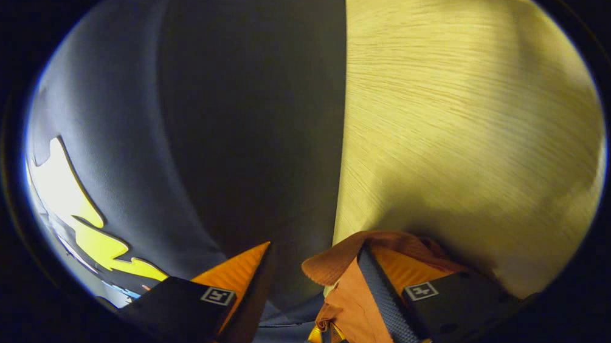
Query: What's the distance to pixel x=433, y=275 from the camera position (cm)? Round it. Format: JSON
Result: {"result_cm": 7}
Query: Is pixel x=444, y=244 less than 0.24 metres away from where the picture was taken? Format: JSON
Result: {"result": true}
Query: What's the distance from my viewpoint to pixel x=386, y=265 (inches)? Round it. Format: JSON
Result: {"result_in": 4}
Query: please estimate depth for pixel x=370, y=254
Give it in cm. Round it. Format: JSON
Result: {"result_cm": 11}
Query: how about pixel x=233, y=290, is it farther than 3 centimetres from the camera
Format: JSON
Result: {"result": true}
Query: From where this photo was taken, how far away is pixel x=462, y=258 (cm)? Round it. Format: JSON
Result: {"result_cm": 9}
